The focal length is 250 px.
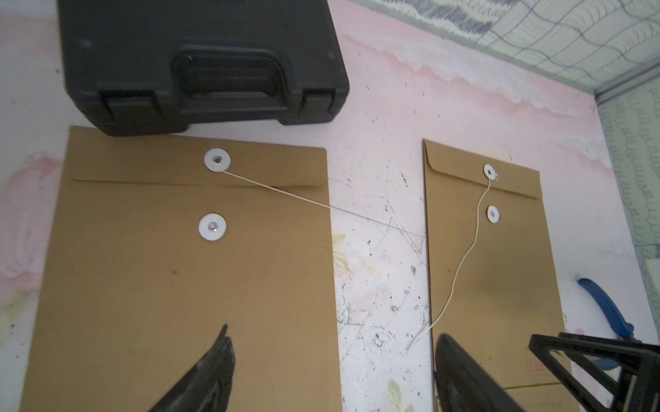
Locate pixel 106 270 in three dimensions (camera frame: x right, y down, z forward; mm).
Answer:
(-185, 51, 214)

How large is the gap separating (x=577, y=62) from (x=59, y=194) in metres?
0.846

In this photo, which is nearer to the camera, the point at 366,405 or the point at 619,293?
the point at 366,405

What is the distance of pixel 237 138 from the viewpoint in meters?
0.273

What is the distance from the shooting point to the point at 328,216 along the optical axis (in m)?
0.286

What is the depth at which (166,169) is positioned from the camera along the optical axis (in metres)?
0.244

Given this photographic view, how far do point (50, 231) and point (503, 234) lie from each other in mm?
504

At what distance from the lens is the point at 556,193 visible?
0.425 m

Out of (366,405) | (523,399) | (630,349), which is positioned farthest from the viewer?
(523,399)

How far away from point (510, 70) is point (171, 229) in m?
0.594

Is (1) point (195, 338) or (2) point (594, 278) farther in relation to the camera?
(2) point (594, 278)

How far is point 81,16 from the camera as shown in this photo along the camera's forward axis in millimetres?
193

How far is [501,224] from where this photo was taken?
36.7cm

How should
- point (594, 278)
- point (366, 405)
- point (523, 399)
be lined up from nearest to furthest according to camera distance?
point (366, 405) → point (523, 399) → point (594, 278)

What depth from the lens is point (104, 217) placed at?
22.2 centimetres

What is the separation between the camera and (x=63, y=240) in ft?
0.689

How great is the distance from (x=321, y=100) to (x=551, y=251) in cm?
41.6

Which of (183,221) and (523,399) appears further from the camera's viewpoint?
(523,399)

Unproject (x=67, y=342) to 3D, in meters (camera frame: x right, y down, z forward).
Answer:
(-0.200, 0.098, 0.197)

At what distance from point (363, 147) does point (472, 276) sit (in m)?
0.213

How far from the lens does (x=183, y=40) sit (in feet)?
0.700

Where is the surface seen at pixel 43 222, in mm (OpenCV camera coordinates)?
(-232, 12, 210)

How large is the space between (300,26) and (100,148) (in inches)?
8.44
